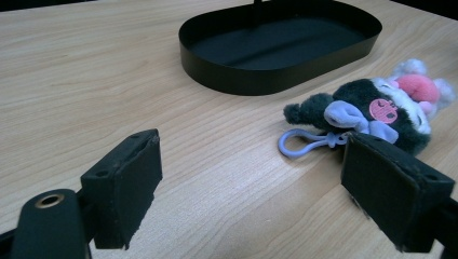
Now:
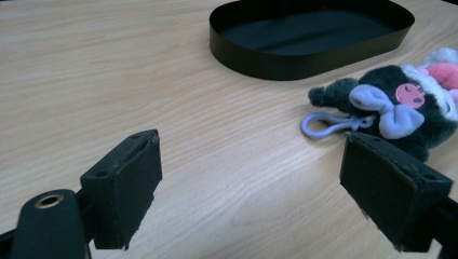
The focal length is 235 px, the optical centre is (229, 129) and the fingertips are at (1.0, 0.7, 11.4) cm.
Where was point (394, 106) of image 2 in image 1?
[368, 123]
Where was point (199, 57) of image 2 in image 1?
[170, 74]
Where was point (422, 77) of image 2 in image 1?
[393, 91]
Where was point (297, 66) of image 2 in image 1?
[271, 80]
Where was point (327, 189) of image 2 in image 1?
[308, 213]
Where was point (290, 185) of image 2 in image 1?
[270, 211]
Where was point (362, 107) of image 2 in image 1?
[337, 125]
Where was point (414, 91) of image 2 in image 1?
[386, 106]
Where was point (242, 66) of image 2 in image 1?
[215, 82]
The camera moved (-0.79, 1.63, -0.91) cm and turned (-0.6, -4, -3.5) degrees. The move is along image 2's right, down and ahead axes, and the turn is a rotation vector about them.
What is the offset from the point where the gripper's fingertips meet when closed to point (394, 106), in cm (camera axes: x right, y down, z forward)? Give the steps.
In image 1: (368, 123)
Lens distortion: small
Corrected for the turn = (368, 123) rotated by (0.6, 4, 3.5) degrees = (391, 130)
Shift in y = 130 − 106 = 24 px
Pixels from centre = 130 − 129 = 1 px
Depth = (focal length × move down − pixels from centre × move ahead) / shift = (235 × 1.63 − 1 × (-0.91)) / 24 = (383.05 − (-0.91)) / 24 = 383.96 / 24 = 16.0 cm
Right of the camera = (x − centre x) × depth / focal length = (394 − 229) × 16.0 / 235 = 11.2 cm
Down from the camera = (y − centre y) × depth / focal length = (106 − 129) × 16.0 / 235 = -1.6 cm
From the fingertips = (right, down, depth) − fingertips = (11.2, -1.6, 16.0) − (1.0, 0.7, 11.4) = (10.2, -2.3, 4.6) cm
Between the fingers? no
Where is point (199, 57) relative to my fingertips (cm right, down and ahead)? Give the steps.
In image 1: (170, 74)
Lens distortion: small
Corrected for the turn = (170, 74) rotated by (0.6, 4, 3.5) degrees = (191, 69)
Shift in y = 69 − 57 = 12 px
Pixels from centre = 69 − 129 = -60 px
Depth = (focal length × move down − pixels from centre × move ahead) / shift = (235 × 1.63 − (-60) × (-0.91)) / 12 = (383.05 − 54.6) / 12 = 328.45 / 12 = 27.4 cm
Right of the camera = (x − centre x) × depth / focal length = (199 − 229) × 27.4 / 235 = -3.5 cm
Down from the camera = (y − centre y) × depth / focal length = (57 − 129) × 27.4 / 235 = -8.4 cm
From the fingertips = (right, down, depth) − fingertips = (-3.5, -8.4, 27.4) − (1.0, 0.7, 11.4) = (-4.5, -9.1, 16.0) cm
Between the fingers? no
